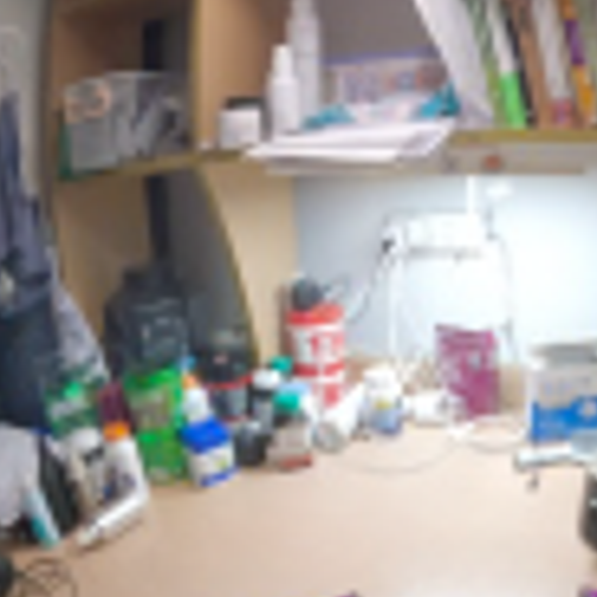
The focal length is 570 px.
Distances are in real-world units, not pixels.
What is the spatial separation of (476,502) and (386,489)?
13.2 cm

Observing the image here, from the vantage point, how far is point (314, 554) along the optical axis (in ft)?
2.081

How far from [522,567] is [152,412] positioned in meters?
0.564

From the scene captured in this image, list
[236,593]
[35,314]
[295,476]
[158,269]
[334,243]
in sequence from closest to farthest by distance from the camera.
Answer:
[236,593], [295,476], [35,314], [158,269], [334,243]

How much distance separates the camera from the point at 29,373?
90.4cm

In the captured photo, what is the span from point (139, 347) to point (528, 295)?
74.0 cm

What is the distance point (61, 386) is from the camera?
909 mm

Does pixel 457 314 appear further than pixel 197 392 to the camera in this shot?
Yes

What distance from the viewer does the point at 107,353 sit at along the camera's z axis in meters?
1.109

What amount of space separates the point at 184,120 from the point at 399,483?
27.66 inches

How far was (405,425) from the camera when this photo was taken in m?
0.949

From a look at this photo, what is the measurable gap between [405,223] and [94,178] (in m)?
0.596

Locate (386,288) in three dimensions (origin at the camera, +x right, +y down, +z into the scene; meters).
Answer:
(0.175, -0.020, 1.139)

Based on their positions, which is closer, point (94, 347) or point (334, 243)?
point (94, 347)

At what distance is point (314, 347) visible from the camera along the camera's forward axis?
100.9 cm

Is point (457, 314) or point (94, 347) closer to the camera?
point (94, 347)

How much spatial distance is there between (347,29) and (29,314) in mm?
759

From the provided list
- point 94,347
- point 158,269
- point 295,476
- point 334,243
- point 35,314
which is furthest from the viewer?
point 334,243

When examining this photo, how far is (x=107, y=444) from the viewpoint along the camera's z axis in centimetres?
81.2

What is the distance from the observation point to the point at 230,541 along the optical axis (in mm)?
687

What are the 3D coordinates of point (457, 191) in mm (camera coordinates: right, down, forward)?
(288, -206, 1026)

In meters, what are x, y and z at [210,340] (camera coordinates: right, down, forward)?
(-0.174, 0.077, 1.102)

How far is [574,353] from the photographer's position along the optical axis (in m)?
0.775
